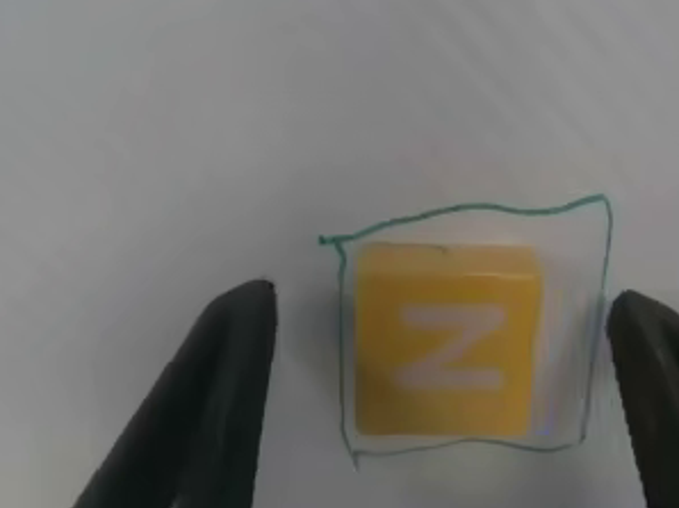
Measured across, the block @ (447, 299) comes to 3.0 cm.
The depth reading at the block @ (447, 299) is 12.3 cm.
